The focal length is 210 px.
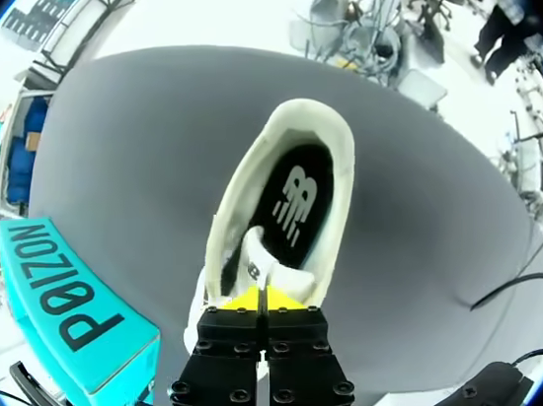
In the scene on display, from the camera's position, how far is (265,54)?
20.9cm

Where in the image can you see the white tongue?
(249,260)

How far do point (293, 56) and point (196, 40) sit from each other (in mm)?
1365

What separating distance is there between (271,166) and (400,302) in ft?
0.70

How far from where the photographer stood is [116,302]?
221 mm

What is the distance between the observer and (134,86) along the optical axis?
232 millimetres

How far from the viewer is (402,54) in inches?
25.11

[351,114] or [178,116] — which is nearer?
[351,114]

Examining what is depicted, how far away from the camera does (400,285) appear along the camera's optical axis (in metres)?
0.19

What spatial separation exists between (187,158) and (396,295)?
0.29 m

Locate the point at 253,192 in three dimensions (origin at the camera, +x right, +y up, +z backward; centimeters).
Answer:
(-1.3, 0.7, -14.6)

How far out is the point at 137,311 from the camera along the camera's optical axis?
229 mm

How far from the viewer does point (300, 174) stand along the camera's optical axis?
0.16 meters

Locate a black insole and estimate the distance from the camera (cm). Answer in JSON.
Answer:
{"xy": [298, 204], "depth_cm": 15.8}

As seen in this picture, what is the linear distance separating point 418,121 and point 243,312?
260 mm

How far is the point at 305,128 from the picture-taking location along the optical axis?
0.12 m

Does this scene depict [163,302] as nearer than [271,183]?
No

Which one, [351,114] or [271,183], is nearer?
[271,183]

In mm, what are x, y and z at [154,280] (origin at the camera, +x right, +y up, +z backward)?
(-150, -99, -224)
